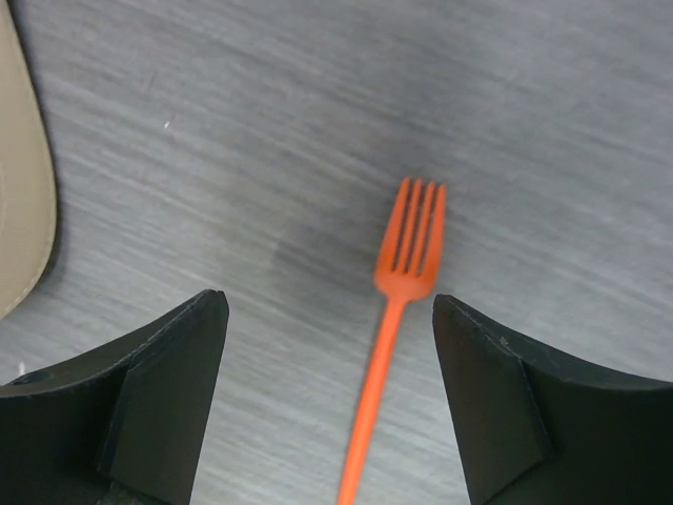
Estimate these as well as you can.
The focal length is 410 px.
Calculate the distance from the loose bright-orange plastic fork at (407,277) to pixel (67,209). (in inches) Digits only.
6.0
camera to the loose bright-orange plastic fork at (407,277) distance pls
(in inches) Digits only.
6.2
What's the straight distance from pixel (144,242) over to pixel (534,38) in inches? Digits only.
7.0
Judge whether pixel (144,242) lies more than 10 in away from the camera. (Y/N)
N
